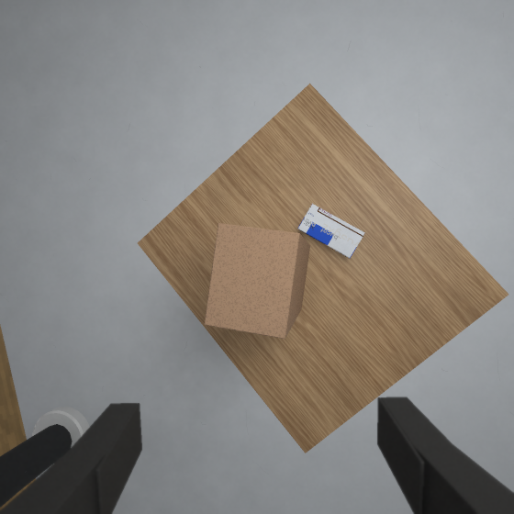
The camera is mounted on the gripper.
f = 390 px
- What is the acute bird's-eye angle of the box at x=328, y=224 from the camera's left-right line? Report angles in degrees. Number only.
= 31
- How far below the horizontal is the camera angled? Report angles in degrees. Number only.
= 80
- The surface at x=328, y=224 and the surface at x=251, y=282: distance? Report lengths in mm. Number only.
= 236
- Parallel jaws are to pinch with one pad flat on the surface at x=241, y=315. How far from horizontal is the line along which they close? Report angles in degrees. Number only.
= 90
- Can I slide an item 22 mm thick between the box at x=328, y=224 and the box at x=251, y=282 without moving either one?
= no
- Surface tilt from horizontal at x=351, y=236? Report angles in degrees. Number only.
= 0
